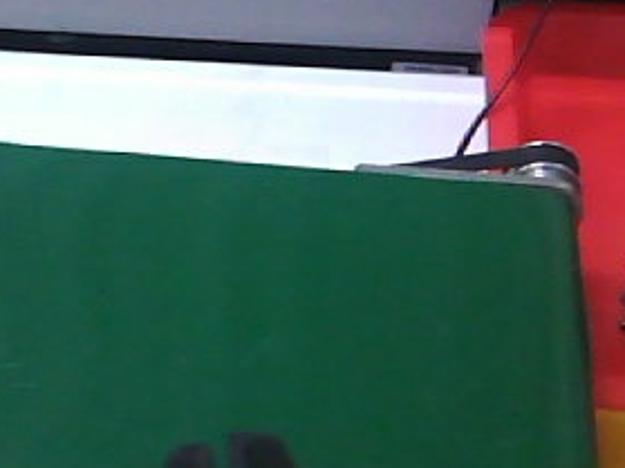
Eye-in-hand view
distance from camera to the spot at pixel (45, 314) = 35 cm
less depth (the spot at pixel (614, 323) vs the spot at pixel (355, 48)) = the spot at pixel (614, 323)
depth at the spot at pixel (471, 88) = 57 cm
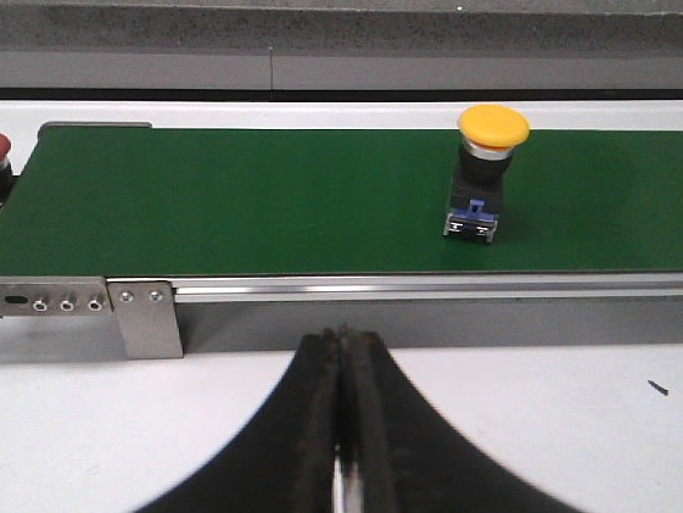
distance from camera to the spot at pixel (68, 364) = 37 cm
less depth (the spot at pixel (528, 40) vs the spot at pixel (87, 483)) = the spot at pixel (87, 483)
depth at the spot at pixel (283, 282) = 34 cm
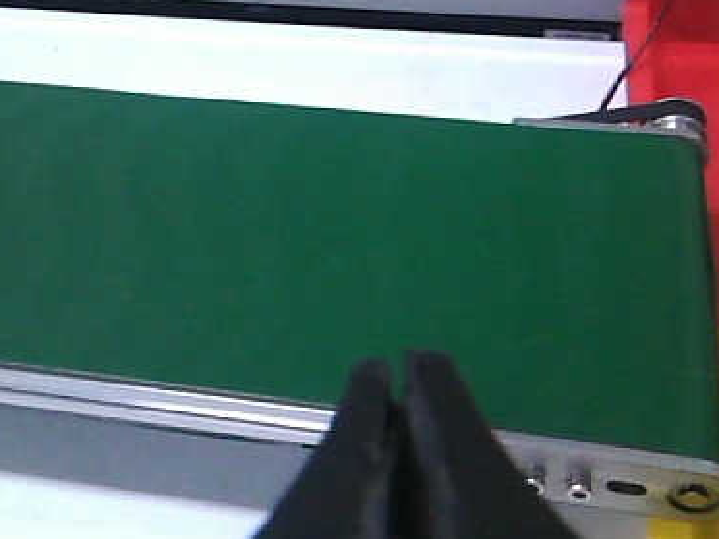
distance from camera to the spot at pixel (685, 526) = 31 cm
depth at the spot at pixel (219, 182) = 38 cm
